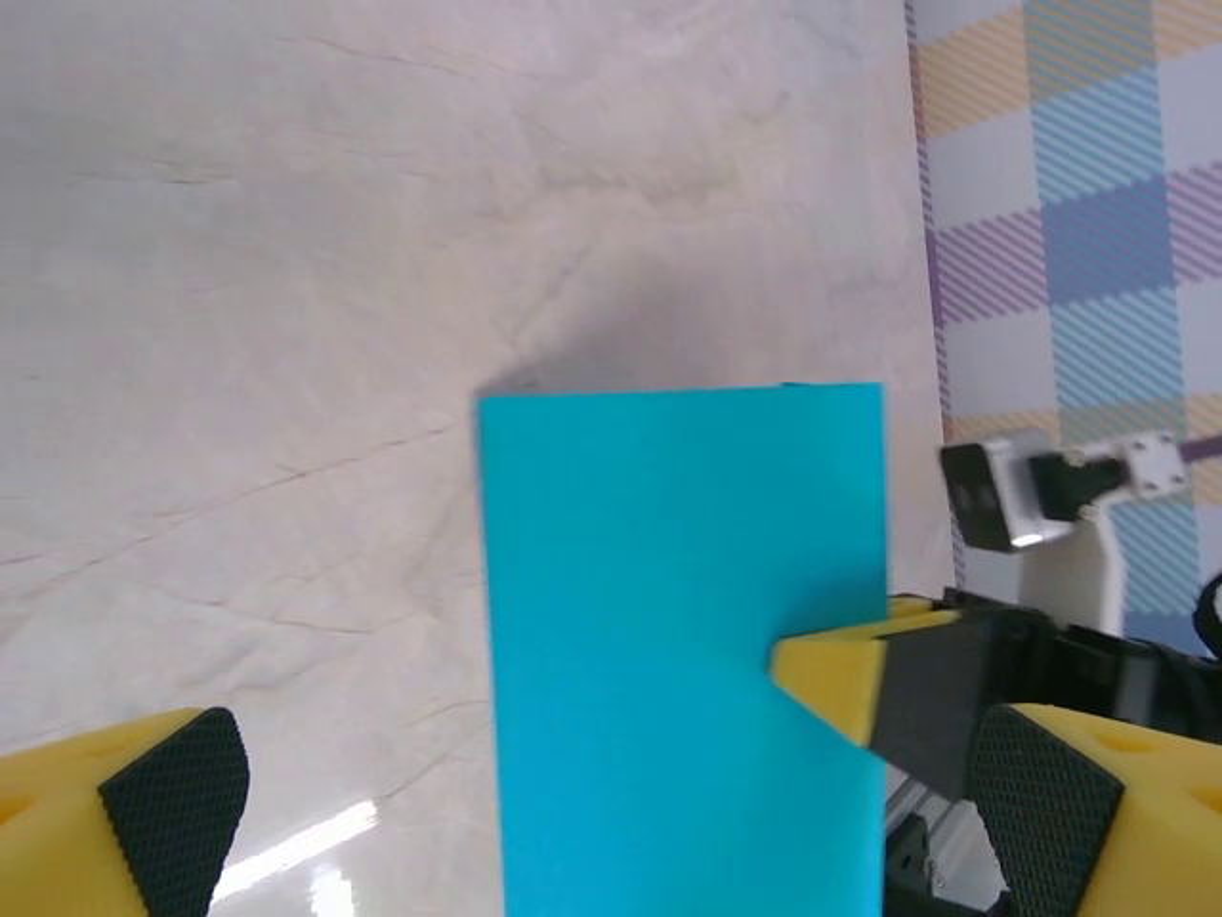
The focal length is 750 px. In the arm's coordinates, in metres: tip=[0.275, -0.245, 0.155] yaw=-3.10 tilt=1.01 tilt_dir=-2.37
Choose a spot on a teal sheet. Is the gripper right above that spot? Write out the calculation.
Teal sheet: at (673, 530)
Spot straight below the gripper: (169, 664)
Gap right in the picture: about 0.137 m
Gap up in the picture: about 0.035 m
Picture right, in the arm's axes = (cos(yaw), sin(yaw)) = (cos(-3.10), sin(-3.10)) = (-0.999, -0.042)
Picture up, in the arm's axes = (-sin(yaw), cos(yaw)) = (0.042, -0.999)
Move = gap right * picture right + gap up * picture up = 0.137 * (-0.999, -0.042) + 0.035 * (0.042, -0.999) = (-0.135, -0.041) m
Target = tip + move = (0.275, -0.245) + (-0.135, -0.041) = (0.140, -0.286) m
Length of the move = sqrt((-0.135)^2 + (-0.041)^2) = 0.141 m
Lined up (within 0.02 m)? 0.141 >= 0.02, so no
